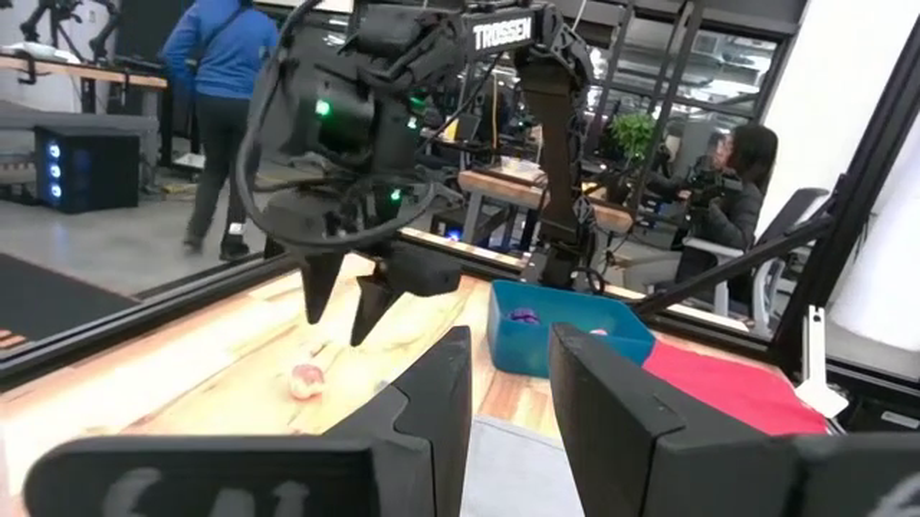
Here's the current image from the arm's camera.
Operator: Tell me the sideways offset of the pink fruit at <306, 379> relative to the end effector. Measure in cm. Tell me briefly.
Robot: It comes to 15.2 cm to the left.
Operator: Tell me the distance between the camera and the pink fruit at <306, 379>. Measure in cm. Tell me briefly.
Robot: 41.6 cm or so.
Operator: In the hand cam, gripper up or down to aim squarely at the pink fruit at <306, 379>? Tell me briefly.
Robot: I'd say down.
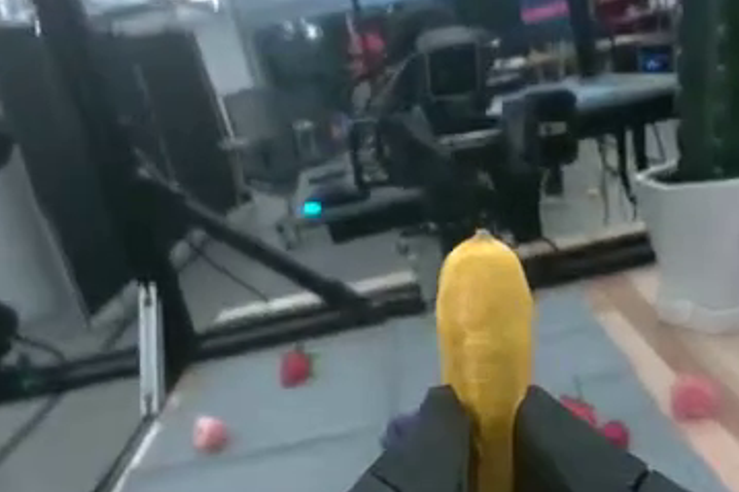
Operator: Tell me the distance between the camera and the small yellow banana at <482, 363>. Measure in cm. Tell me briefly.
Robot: 9.8 cm or so.
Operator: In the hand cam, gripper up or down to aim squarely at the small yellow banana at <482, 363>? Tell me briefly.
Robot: I'd say up.
